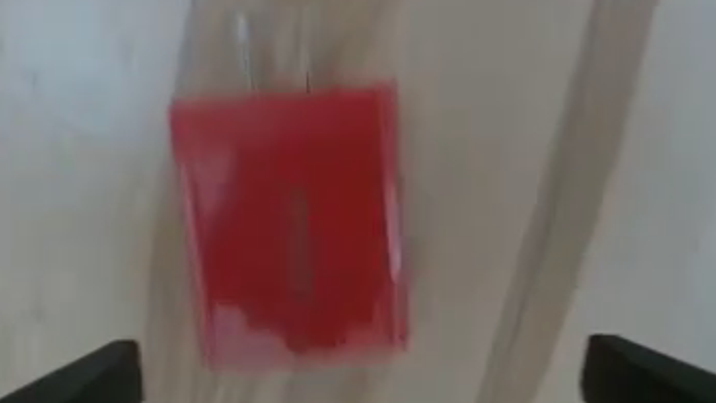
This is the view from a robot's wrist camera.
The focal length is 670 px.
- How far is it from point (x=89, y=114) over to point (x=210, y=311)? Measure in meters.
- 0.057 meters
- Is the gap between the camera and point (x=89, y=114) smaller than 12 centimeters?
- nope
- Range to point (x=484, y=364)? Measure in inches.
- 6.8 inches
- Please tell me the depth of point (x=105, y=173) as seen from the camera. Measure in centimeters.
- 15.4 centimeters
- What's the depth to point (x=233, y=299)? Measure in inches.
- 5.2 inches
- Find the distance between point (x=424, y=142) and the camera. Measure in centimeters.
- 16.3 centimeters
